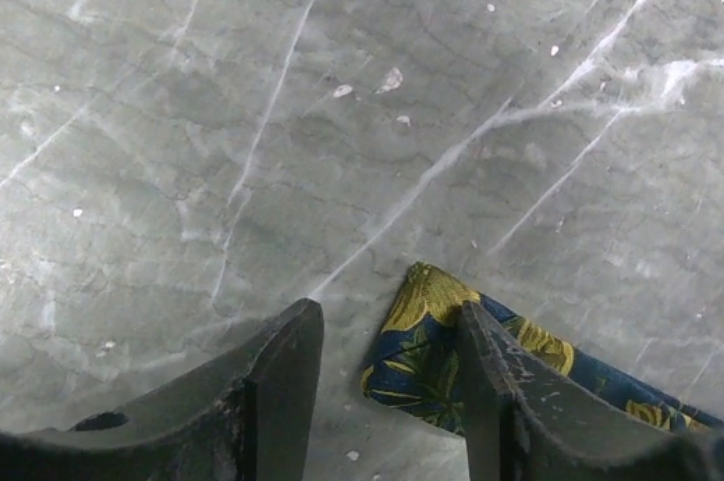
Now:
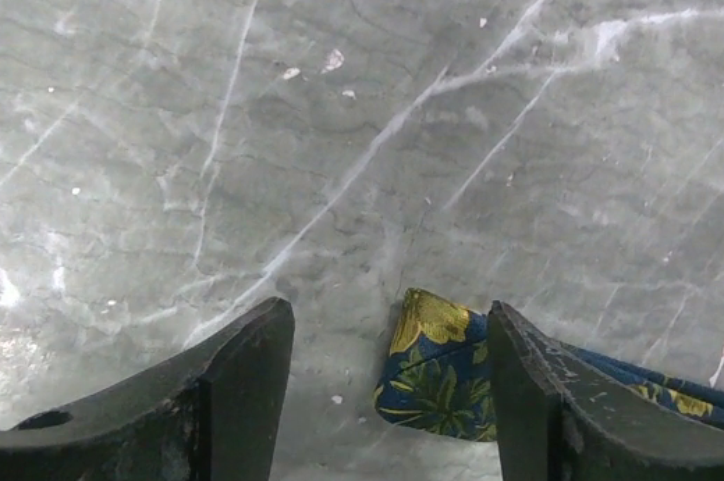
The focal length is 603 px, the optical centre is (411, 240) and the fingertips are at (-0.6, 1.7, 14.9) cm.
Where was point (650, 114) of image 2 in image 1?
[706, 163]
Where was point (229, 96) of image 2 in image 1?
[269, 112]
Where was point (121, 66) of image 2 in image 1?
[146, 66]
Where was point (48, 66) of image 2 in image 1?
[55, 58]
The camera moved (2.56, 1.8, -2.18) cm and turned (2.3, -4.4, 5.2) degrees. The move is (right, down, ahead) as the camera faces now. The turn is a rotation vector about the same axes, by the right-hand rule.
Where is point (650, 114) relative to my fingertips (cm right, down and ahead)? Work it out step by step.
In image 1: (706, 163)
Lens distortion: small
Corrected for the turn = (706, 163) rotated by (-2.3, 4.4, -5.2) degrees = (756, 155)
Parallax in x = 756 - 650 = 106 px
Pixels from centre = 756 - 411 = 345 px
Depth = (focal length * move right - pixels from centre * move ahead) / parallax = (603 * 2.56 - 345 * (-2.18)) / 106 = (1543.68 - (-752.1)) / 106 = 2295.78 / 106 = 21.7 cm
Right of the camera = (x - centre x) * depth / focal length = (650 - 411) * 21.7 / 603 = 8.6 cm
Down from the camera = (y - centre y) * depth / focal length = (114 - 240) * 21.7 / 603 = -4.5 cm
Offset = (right, down, depth) - fingertips = (8.6, -4.5, 21.7) - (-0.6, 1.7, 14.9) = (9.2, -6.2, 6.8) cm
Would closing now pinch that exact spot? no
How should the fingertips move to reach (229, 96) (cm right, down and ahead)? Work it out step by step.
In image 1: (269, 112)
Lens distortion: small
Corrected for the turn = (269, 112) rotated by (-2.3, 4.4, -5.2) degrees = (308, 150)
Parallax in x = 308 - 229 = 79 px
Pixels from centre = 308 - 411 = -103 px
Depth = (focal length * move right - pixels from centre * move ahead) / parallax = (603 * 2.56 - (-103) * (-2.18)) / 79 = (1543.68 - 224.54) / 79 = 1319.14 / 79 = 16.7 cm
Right of the camera = (x - centre x) * depth / focal length = (229 - 411) * 16.7 / 603 = -5.0 cm
Down from the camera = (y - centre y) * depth / focal length = (96 - 240) * 16.7 / 603 = -4.0 cm
Offset = (right, down, depth) - fingertips = (-5.0, -4.0, 16.7) - (-0.6, 1.7, 14.9) = (-4.4, -5.7, 1.8) cm
Would closing now pinch that exact spot? no
